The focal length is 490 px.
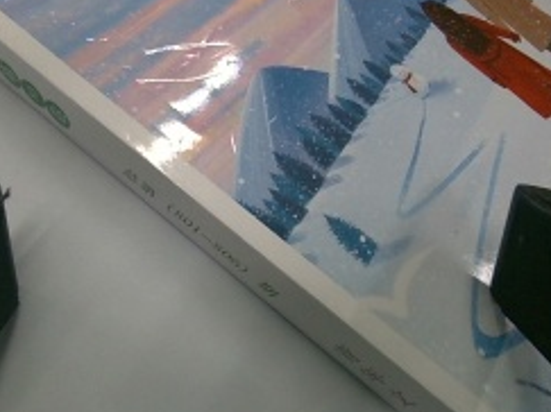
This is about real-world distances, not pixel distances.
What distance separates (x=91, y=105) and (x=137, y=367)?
0.053 metres

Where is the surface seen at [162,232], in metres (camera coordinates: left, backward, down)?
(0.024, -0.104, 0.006)

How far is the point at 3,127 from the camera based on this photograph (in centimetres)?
10.2

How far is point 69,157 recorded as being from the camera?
0.104m

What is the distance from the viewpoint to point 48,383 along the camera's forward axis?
8.5cm

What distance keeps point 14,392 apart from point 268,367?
48 millimetres

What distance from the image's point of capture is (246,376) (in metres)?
0.097

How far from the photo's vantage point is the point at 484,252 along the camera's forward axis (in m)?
0.115

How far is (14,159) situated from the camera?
0.328 feet

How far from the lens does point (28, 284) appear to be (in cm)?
9.1

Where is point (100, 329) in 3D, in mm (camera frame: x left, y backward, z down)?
(34, -92, 24)

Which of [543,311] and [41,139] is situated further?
[41,139]

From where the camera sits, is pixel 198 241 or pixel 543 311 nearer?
pixel 543 311

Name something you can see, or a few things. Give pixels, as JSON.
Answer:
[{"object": "magazine", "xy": [377, 130]}]

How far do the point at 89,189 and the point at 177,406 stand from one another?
4.8 cm

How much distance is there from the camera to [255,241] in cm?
9.5

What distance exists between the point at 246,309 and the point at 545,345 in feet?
0.173
